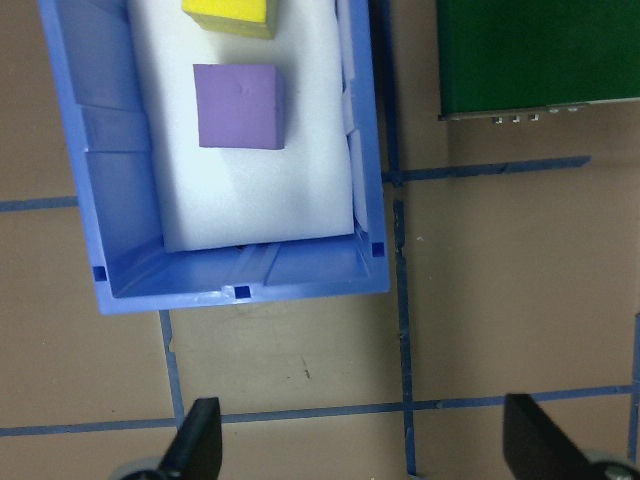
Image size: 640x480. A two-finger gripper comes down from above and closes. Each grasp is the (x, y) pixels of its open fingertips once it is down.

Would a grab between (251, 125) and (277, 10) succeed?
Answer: No

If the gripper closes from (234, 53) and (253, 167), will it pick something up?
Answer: Yes

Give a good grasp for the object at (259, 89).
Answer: [[192, 111], [293, 111]]

